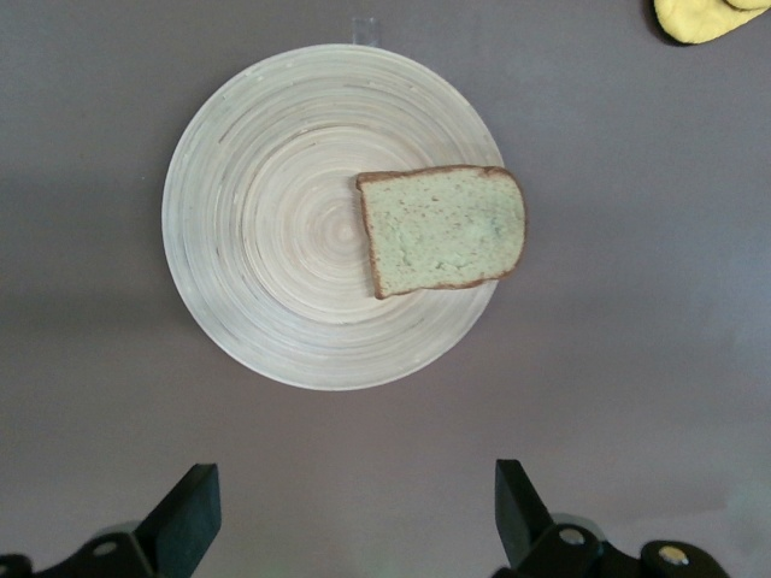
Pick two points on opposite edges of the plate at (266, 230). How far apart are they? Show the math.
Actual span ~ 30.4 cm
Edges: (320, 389), (340, 45)
Apparent span = sqrt((340 - 320)**2 + (389 - 45)**2) = 345 px
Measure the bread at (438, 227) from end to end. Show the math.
Actual span ~ 14.1 cm
Edges: (367, 237), (524, 216)
Apparent span = sqrt((524 - 367)**2 + (237 - 216)**2) = 158 px
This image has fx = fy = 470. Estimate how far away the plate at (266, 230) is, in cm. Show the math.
Depth = focal length * actual span / apparent span = 470 * 30.4 / 345 = 41.4 cm
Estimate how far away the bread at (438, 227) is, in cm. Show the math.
Depth = focal length * actual span / apparent span = 470 * 14.1 / 158 = 41.9 cm
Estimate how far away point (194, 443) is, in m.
0.481
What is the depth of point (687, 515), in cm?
69.5
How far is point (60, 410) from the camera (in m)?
0.438
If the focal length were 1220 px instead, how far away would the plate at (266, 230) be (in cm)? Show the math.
Depth = focal length * actual span / apparent span = 1220 * 30.4 / 345 = 107.5 cm
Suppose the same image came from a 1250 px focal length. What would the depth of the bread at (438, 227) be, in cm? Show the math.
Depth = focal length * actual span / apparent span = 1250 * 14.1 / 158 = 111.6 cm
